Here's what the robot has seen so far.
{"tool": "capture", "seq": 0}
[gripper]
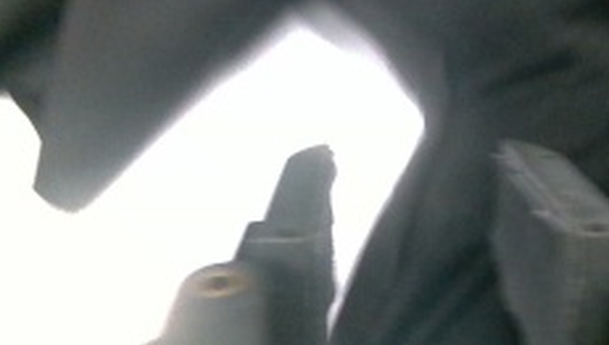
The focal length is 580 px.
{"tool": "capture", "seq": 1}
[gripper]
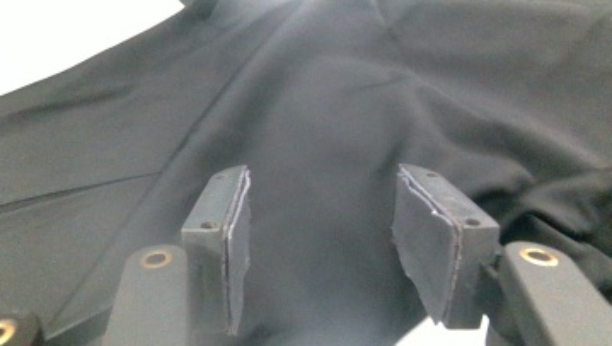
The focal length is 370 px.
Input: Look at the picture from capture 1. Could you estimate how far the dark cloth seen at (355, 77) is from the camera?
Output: Around 7 in.
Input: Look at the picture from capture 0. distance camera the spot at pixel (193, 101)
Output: Around 6 in.
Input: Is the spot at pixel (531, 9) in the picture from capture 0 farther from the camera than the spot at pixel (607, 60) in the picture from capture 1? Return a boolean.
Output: False
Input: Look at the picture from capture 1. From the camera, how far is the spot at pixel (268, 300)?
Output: Around 5 in.
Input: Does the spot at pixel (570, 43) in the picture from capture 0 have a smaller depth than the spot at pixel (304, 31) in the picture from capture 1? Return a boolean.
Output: True
